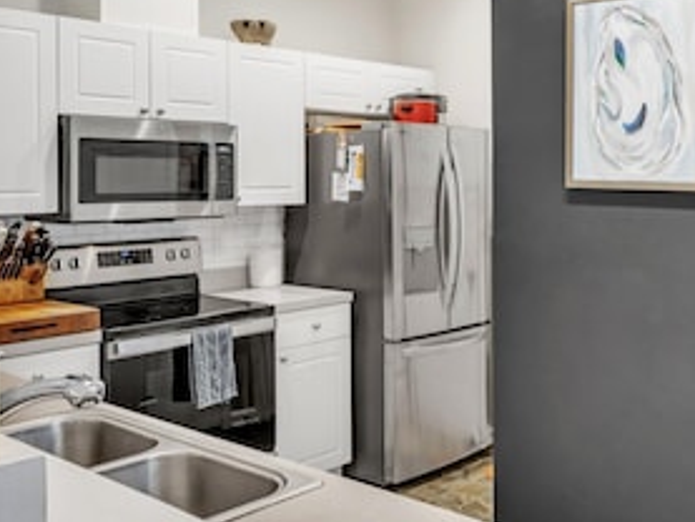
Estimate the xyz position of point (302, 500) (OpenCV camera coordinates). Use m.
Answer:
(-0.07, 0.42, 1.67)

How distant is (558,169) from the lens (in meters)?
2.55

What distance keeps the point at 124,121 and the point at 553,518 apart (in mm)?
2178

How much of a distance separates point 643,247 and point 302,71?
230 cm

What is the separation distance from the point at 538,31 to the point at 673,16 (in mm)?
464

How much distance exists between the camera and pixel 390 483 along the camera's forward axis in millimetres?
4113

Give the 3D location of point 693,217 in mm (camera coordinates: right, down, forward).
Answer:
(907, -112, 2238)

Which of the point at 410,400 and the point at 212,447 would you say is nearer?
the point at 212,447

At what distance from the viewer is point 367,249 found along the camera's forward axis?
4080mm

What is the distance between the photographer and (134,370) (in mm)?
3528

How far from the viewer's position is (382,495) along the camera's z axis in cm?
169

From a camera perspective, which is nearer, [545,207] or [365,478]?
[545,207]

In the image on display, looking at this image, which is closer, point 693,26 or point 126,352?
point 693,26

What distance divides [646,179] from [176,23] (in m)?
2.31

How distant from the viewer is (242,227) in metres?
4.45

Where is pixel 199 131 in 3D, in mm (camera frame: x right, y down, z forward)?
(-601, -545, 3809)

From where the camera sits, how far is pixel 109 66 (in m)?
3.56

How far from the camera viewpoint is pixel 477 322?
4356 millimetres

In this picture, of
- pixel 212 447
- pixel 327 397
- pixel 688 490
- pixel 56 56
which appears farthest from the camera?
pixel 327 397

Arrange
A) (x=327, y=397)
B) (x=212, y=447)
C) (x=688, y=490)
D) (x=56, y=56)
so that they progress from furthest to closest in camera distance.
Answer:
1. (x=327, y=397)
2. (x=56, y=56)
3. (x=688, y=490)
4. (x=212, y=447)

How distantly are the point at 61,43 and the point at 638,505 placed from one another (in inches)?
101

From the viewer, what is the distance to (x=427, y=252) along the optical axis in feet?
13.4

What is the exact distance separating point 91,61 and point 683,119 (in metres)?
2.29
